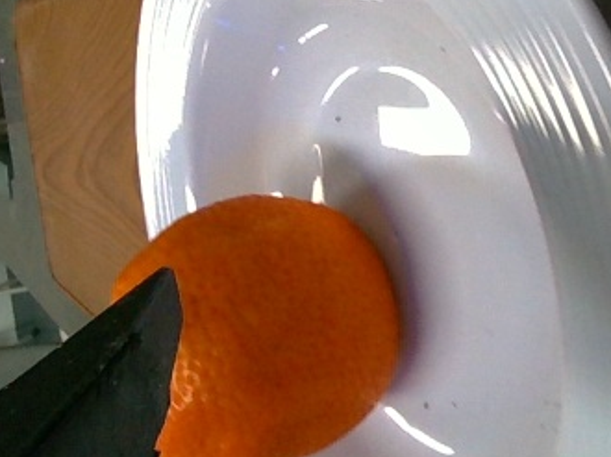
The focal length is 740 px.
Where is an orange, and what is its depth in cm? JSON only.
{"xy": [289, 311], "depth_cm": 17.3}
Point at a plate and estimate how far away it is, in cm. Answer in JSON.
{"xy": [373, 39], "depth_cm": 18.9}
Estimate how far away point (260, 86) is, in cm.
22.5
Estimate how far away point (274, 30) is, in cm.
21.0
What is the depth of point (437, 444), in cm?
19.2
